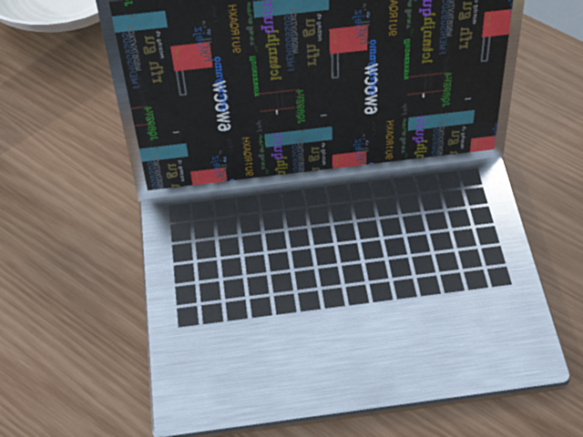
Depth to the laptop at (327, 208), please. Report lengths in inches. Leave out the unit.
29
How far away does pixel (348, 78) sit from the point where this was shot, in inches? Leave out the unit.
27
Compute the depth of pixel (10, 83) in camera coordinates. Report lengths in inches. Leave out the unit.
33
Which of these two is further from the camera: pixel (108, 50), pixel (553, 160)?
pixel (553, 160)
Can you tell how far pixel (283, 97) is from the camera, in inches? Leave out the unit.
27
